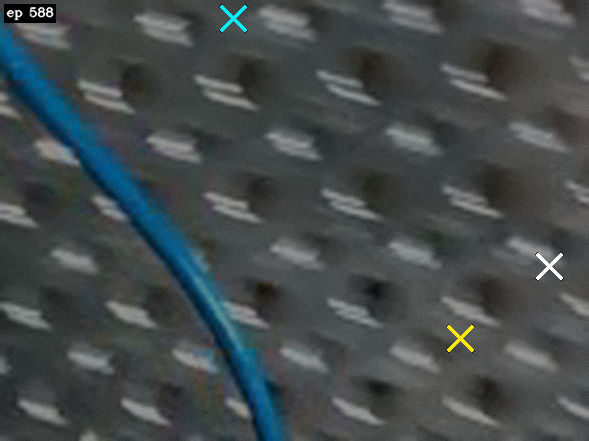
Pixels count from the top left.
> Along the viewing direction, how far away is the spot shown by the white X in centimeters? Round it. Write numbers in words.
Twenty-one centimetres
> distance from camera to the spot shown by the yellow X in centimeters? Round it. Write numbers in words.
Twenty-two centimetres
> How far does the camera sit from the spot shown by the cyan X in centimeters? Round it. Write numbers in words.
Twenty-one centimetres
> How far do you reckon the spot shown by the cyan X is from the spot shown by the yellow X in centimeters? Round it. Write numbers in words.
Seven centimetres
